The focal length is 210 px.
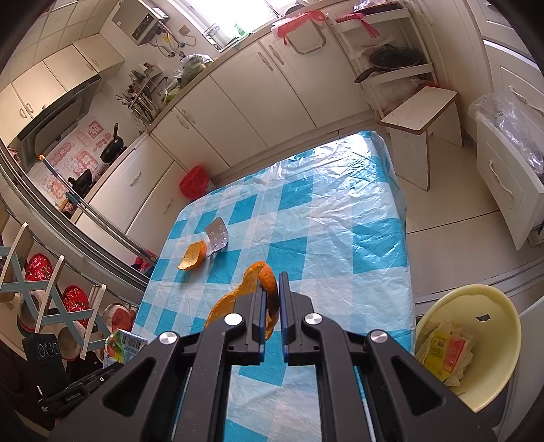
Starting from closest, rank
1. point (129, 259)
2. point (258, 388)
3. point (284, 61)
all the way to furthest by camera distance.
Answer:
point (258, 388) < point (284, 61) < point (129, 259)

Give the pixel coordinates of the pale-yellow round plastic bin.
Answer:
(503,340)

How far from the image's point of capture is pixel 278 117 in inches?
45.73

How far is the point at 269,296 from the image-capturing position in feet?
0.349

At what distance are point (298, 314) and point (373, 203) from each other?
0.591 ft

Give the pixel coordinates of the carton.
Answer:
(120, 346)

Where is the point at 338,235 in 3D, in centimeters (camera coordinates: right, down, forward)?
(7.2, 0.7, 22.2)

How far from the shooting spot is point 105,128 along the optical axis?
4.603 ft

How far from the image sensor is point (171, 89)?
1.101 meters

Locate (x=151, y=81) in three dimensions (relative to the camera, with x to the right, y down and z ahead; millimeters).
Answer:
(-1113, -1346, 1328)

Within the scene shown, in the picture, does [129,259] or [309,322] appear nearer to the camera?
[309,322]

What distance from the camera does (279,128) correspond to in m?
1.225

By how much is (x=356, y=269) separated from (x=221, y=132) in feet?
4.568

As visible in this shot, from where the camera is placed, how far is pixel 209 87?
40.92 inches

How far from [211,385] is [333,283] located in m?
0.165

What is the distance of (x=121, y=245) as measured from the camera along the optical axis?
3.482 ft

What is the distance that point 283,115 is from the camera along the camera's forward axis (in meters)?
1.144

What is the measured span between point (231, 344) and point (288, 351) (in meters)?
0.021

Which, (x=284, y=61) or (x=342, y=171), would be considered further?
(x=284, y=61)
